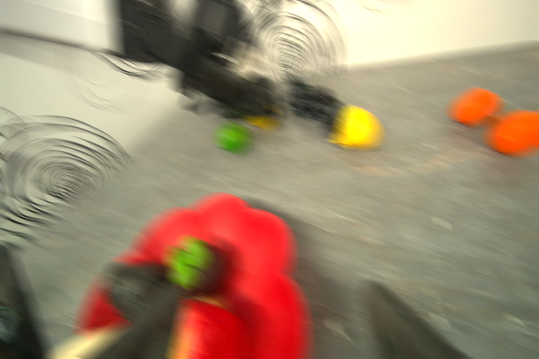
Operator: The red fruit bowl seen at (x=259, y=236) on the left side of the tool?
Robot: yes
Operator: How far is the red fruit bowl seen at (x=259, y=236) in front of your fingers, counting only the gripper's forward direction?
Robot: Along where the gripper points, the separation between its tips and the red fruit bowl seen at (x=259, y=236) is 4.8 in.
